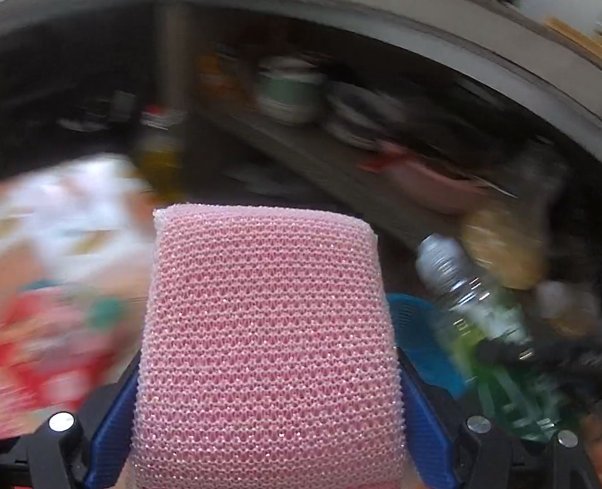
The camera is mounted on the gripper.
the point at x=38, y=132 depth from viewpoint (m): 1.040
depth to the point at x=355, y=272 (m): 0.109
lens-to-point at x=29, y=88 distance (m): 0.916
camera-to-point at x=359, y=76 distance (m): 1.074
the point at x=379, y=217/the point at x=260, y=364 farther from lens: point at x=379, y=217
